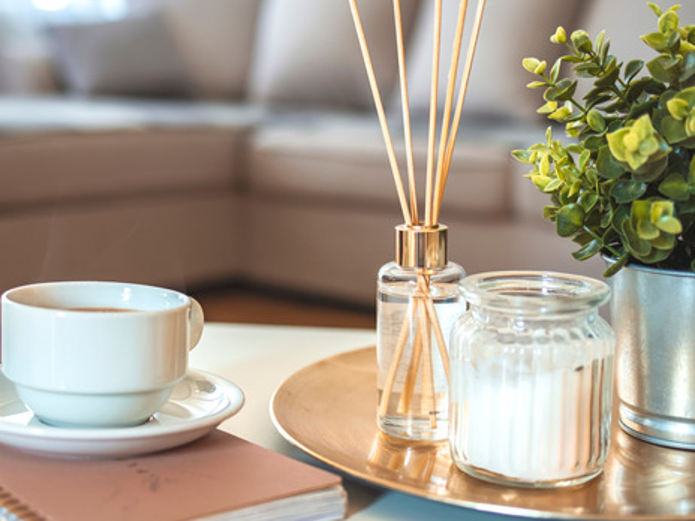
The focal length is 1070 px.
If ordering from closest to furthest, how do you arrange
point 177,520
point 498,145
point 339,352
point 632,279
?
1. point 177,520
2. point 632,279
3. point 339,352
4. point 498,145

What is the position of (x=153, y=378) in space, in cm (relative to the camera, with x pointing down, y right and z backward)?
(7, -11, -62)

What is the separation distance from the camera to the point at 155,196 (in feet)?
8.11

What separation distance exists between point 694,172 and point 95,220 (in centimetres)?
184

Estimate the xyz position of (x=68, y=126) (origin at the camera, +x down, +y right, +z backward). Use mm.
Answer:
(-285, -594, -2269)

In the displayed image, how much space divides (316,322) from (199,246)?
392mm

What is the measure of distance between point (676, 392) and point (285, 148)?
187 centimetres

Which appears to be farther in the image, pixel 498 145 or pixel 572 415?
pixel 498 145

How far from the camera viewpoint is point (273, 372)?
0.95 metres

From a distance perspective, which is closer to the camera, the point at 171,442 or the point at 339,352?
the point at 171,442

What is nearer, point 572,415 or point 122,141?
point 572,415

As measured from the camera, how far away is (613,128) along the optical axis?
2.26ft

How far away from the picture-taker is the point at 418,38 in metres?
2.84

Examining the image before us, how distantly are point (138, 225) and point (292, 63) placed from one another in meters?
0.86

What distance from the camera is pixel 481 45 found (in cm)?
258

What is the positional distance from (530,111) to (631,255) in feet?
6.10

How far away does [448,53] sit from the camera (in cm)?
262

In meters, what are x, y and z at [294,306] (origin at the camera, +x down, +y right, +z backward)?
(0.11, -0.13, -2.53)

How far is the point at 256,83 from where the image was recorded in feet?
10.8

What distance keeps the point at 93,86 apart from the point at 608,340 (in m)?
2.72

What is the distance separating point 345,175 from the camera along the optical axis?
93.0 inches

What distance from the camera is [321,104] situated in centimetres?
305

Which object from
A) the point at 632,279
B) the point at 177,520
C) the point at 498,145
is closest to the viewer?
the point at 177,520
